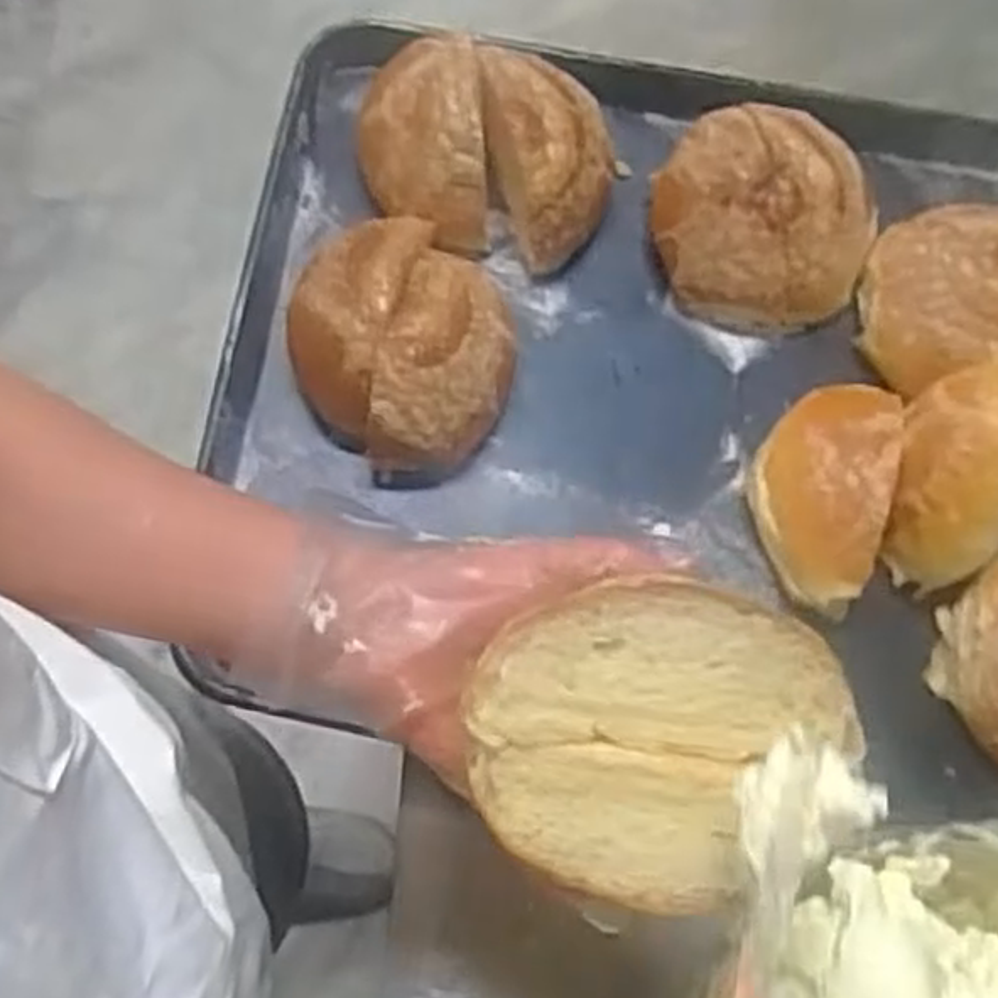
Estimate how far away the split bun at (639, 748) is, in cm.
43.0
